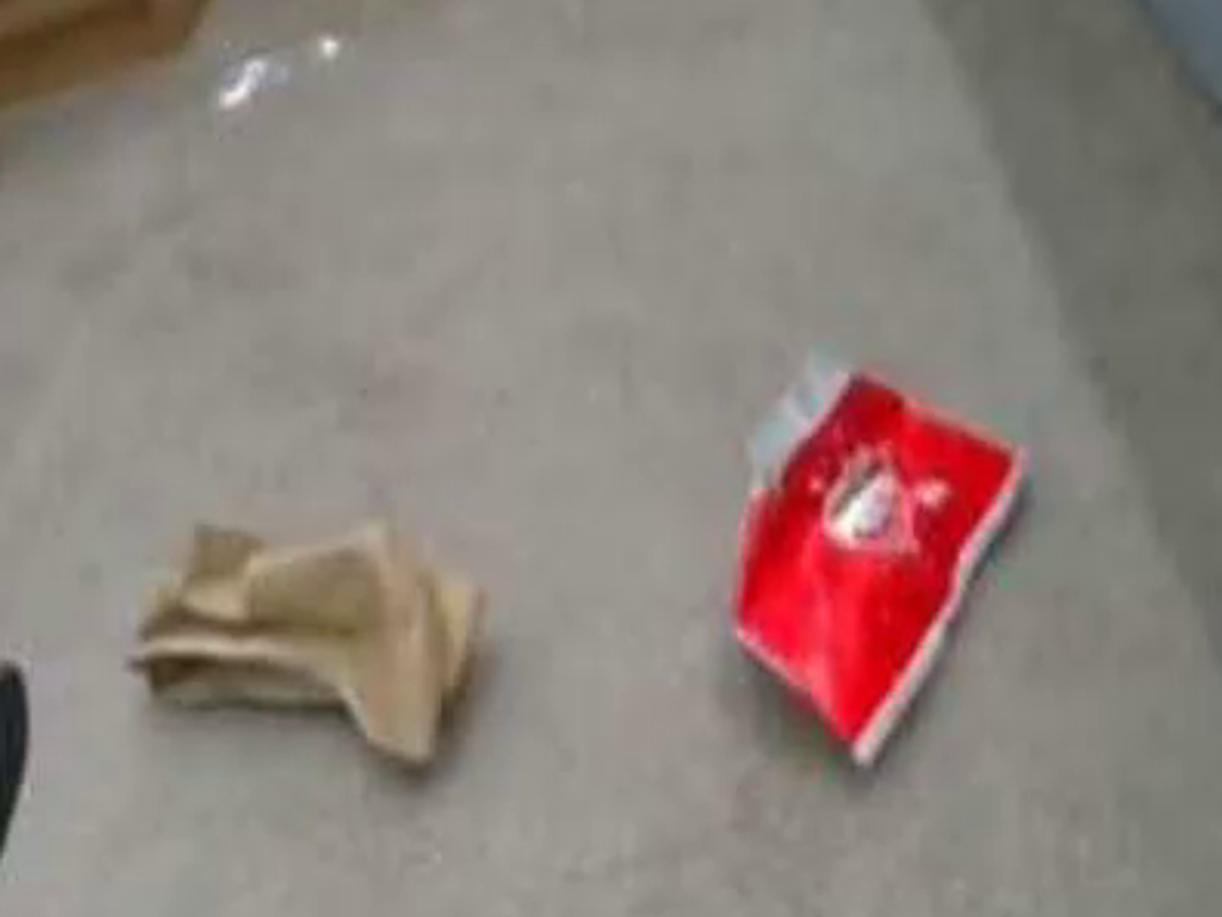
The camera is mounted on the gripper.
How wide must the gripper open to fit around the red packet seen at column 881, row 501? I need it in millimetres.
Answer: 91 mm
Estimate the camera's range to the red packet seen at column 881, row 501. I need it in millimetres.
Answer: 647 mm
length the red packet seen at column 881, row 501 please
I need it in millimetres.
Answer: 135 mm
